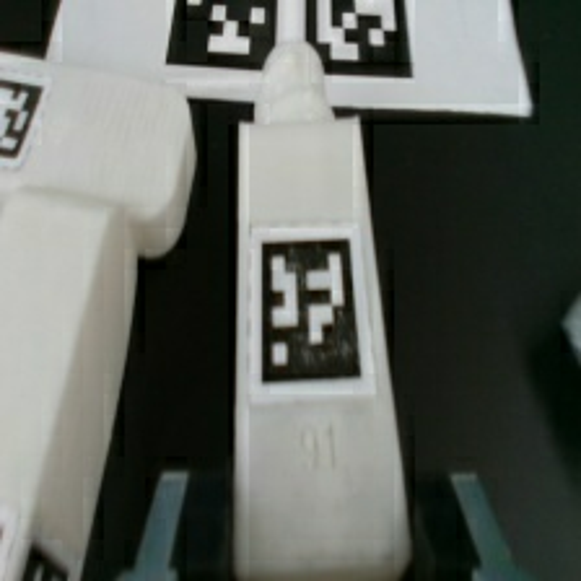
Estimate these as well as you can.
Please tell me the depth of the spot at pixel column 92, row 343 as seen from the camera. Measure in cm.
11
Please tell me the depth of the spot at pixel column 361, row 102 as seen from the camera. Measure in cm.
17
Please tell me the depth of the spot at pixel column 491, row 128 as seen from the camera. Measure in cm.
17
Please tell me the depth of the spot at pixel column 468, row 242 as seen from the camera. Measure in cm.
15
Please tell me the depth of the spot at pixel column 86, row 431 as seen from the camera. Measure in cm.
11
